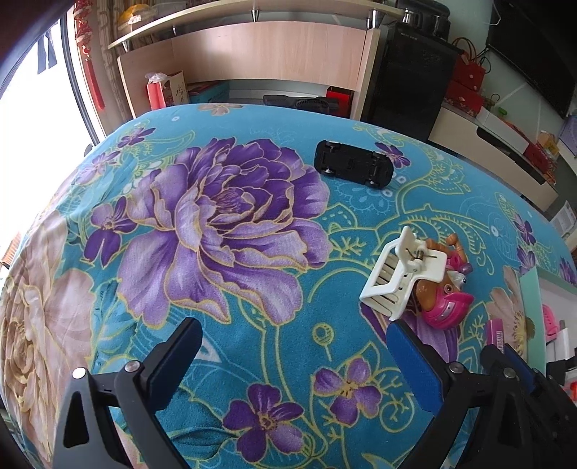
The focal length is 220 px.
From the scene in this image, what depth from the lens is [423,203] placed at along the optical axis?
0.621 feet

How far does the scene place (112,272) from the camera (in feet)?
0.449

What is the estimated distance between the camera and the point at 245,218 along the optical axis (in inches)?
6.71

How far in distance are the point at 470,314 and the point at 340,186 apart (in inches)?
6.49

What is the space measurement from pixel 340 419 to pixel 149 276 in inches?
6.29

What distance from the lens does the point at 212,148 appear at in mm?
218

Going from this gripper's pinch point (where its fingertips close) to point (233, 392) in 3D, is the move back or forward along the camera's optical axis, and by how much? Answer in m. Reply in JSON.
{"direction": "back", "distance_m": 0.026}

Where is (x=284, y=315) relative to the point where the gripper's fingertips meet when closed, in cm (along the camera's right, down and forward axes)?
(-0.5, 0.3, 0.2)

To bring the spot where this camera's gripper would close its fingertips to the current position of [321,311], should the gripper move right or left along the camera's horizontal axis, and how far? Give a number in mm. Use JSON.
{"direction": "right", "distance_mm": 18}

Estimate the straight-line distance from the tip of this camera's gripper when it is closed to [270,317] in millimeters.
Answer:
14

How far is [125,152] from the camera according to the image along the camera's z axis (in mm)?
219

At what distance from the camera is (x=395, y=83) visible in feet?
2.412

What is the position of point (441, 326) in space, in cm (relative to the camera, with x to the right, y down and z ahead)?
(9.8, 4.7, 11.6)

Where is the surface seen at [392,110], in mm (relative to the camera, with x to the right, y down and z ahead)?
(503, -725, 859)

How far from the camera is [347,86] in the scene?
95.8 cm

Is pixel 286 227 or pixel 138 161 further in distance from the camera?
pixel 138 161

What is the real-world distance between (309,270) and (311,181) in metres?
0.091

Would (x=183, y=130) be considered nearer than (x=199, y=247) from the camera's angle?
No

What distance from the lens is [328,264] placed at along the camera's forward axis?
152 millimetres

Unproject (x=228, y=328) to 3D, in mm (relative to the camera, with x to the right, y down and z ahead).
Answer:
(-39, 45, 126)

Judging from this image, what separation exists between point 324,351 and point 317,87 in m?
1.481

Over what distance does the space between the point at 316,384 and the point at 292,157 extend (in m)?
0.203

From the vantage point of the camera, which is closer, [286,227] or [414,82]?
[286,227]

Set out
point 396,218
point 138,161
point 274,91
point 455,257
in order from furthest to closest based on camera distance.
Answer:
point 274,91, point 138,161, point 396,218, point 455,257

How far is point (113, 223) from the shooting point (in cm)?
15.7

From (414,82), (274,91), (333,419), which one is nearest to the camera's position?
(333,419)

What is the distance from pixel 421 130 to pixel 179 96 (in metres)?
1.333
